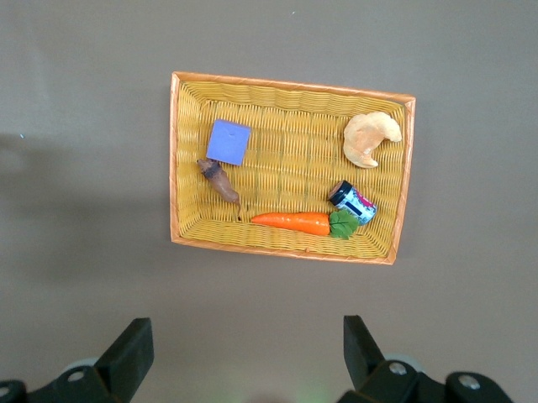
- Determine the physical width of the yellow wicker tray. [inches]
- 15.4 inches
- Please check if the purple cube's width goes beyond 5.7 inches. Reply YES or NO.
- NO
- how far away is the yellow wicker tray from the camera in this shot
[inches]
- 23.4 inches
